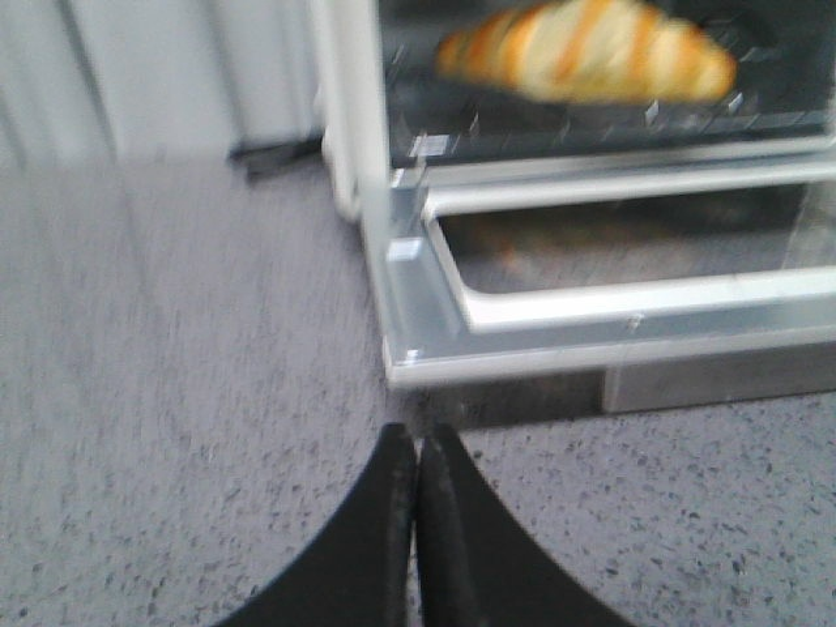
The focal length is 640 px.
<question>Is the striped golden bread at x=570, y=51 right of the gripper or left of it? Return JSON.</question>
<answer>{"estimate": "right"}</answer>
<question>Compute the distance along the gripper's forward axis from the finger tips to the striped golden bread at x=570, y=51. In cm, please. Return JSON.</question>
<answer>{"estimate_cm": 23.4}</answer>
